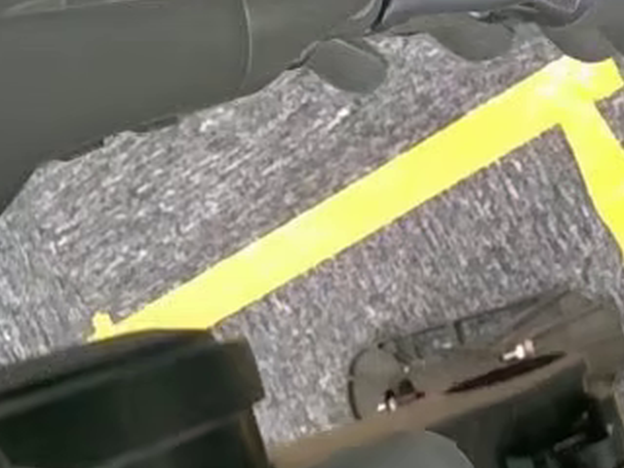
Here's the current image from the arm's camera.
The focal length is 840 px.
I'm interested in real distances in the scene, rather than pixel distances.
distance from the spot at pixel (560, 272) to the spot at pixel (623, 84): 184 mm
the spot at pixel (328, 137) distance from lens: 847 mm
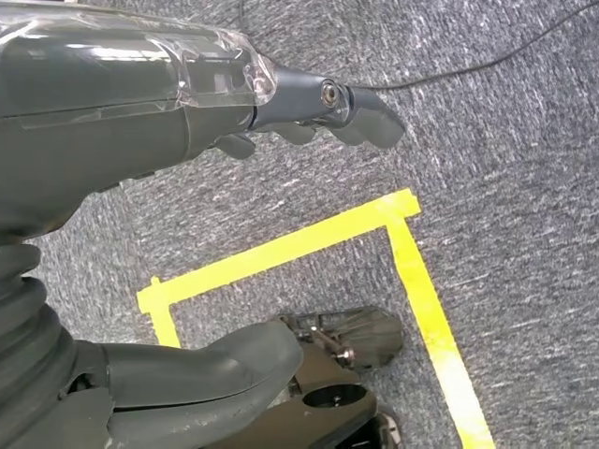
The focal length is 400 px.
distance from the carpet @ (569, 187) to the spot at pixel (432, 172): 226 mm
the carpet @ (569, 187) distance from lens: 665 mm
